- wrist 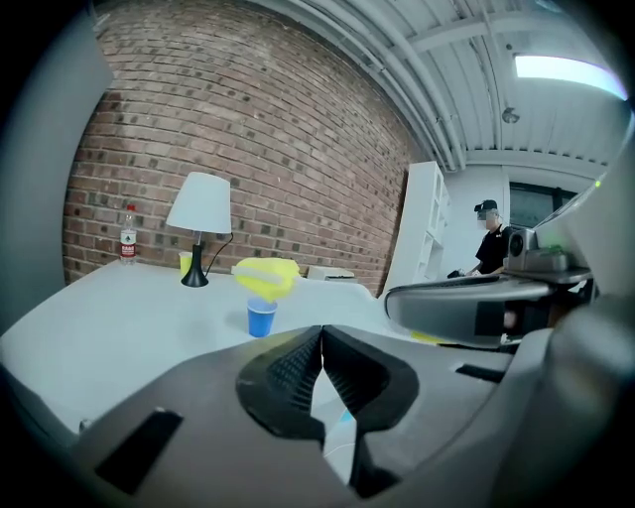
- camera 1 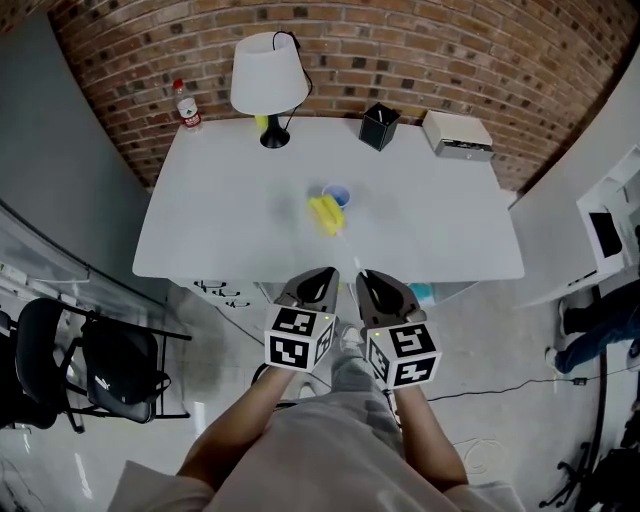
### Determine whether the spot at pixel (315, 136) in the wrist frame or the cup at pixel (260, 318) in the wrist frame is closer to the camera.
cup at pixel (260, 318) in the wrist frame

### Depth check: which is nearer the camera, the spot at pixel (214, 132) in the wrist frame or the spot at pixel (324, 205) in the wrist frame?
spot at pixel (214, 132) in the wrist frame

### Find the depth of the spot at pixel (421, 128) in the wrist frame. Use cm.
129.6

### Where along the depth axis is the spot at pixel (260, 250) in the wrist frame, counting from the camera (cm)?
68.9

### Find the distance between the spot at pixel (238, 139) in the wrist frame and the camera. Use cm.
51.9

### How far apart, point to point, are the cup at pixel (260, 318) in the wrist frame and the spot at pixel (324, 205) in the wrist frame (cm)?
70.6

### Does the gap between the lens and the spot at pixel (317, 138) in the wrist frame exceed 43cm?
Yep.

